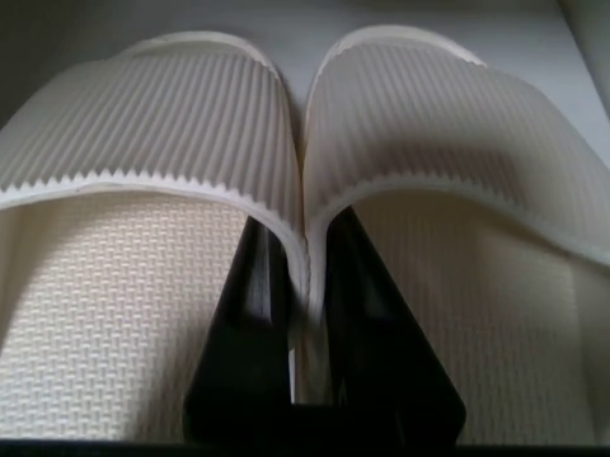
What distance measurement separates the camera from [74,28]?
0.164 metres

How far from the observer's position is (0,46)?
0.158 metres

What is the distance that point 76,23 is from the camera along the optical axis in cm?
16.5

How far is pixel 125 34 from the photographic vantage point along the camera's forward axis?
0.540 ft

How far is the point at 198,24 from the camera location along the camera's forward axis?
169mm

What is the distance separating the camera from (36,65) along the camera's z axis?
156mm
